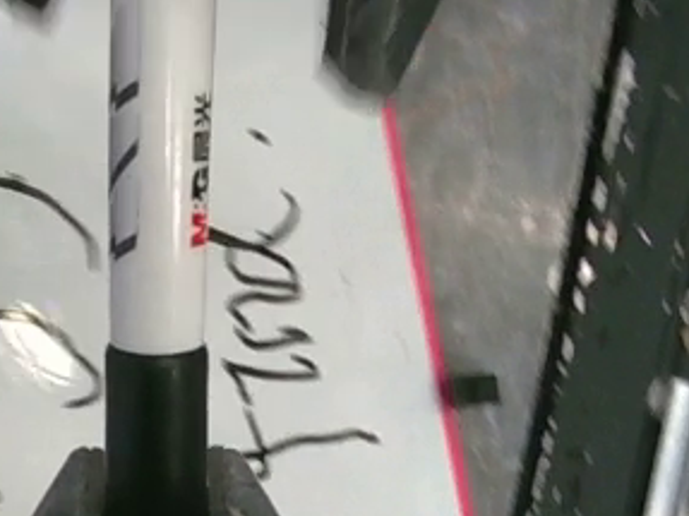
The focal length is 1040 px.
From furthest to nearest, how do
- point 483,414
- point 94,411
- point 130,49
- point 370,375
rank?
point 483,414 → point 370,375 → point 94,411 → point 130,49

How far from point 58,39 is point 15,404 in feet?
0.378

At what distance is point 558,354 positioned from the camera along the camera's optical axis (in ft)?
1.517

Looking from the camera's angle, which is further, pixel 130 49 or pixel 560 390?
pixel 560 390

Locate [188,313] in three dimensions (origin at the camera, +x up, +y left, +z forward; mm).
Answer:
(-6, 16, 106)

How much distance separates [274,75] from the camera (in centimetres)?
38.8

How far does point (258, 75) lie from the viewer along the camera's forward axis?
0.383m

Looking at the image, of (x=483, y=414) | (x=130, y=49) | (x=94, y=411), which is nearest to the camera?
(x=130, y=49)

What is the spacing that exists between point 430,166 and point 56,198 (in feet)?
0.650

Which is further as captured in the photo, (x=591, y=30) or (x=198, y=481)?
(x=591, y=30)

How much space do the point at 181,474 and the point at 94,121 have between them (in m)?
0.231

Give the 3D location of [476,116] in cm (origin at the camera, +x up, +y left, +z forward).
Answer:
(6.0, -5.4, 46.6)

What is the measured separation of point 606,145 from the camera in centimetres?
47.4

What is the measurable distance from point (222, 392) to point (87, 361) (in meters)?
0.053

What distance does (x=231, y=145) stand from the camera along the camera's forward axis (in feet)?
1.197

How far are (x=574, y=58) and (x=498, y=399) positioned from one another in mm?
152

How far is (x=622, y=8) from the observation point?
1.584ft

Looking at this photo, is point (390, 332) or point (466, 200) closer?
point (390, 332)

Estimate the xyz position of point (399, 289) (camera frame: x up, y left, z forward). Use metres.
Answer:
(-0.013, -0.020, 0.420)

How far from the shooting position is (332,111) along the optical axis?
0.409 metres

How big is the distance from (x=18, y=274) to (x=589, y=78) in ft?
0.924

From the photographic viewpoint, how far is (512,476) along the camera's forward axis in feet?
1.488

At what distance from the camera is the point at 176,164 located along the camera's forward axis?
10.1cm
